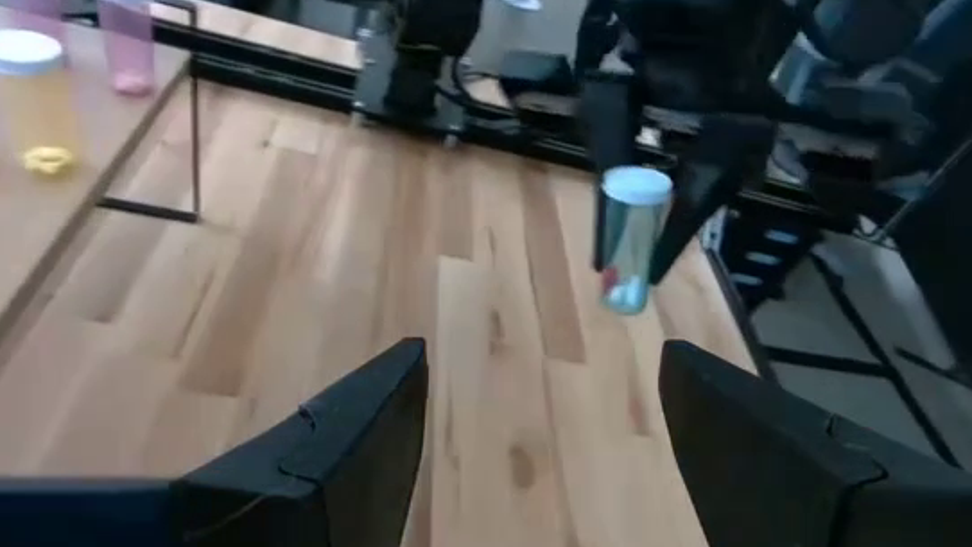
What translation, sideways and vertical only, points the jaws at the cap @ 18,52? Tell me briefly.
About 208 mm to the left and 57 mm up.
What's the depth to the cap @ 18,52? Tell me briefly.
Somewhere near 234 mm.
